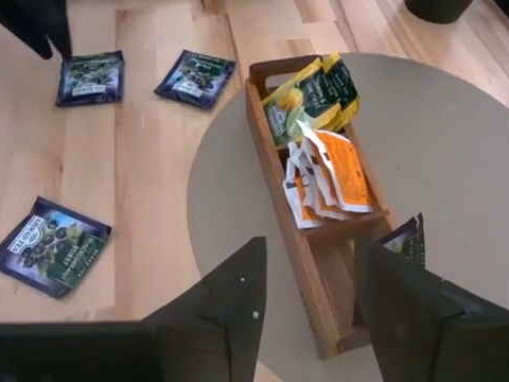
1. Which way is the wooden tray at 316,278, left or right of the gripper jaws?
right
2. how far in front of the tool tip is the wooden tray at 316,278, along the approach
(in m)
Around 0.102 metres forward.
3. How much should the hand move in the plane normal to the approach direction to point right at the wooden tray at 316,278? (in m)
It's 0.012 metres right and 0.080 metres down.
